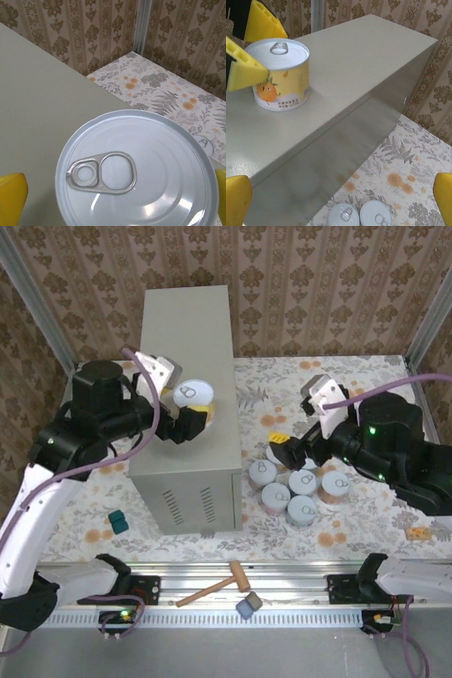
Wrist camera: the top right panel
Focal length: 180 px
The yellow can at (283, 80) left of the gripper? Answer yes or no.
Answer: yes
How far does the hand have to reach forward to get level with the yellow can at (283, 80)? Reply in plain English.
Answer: The gripper's remaining advance to be level with the yellow can at (283, 80) is 13.1 centimetres.
